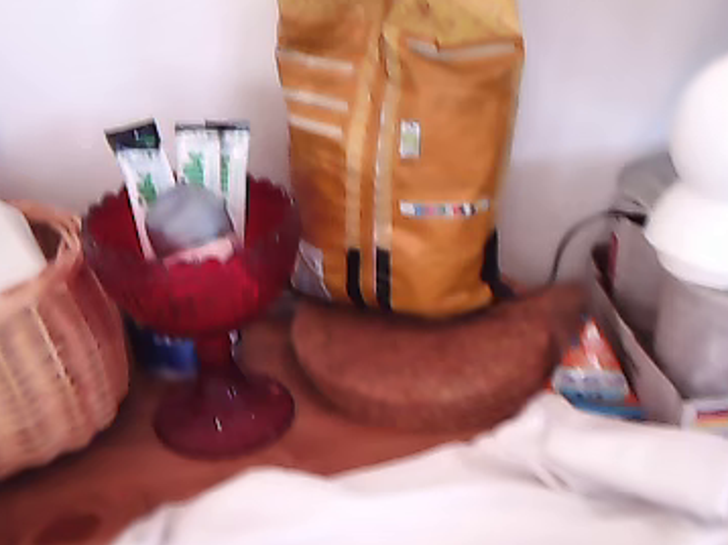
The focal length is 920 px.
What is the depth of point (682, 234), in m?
0.515
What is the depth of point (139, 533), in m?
0.505
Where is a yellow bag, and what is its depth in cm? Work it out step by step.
Position in the image: (399, 59)
Endpoints: (289, 116), (514, 102)
Span in the image = √((514 − 289)² + (116 − 102)²) = 225 px
True span ≈ 14.2 cm
Depth = focal length × true span ÷ span in the image = 920 × 14.2 ÷ 225 = 58.1 cm
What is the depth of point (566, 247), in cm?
72.1
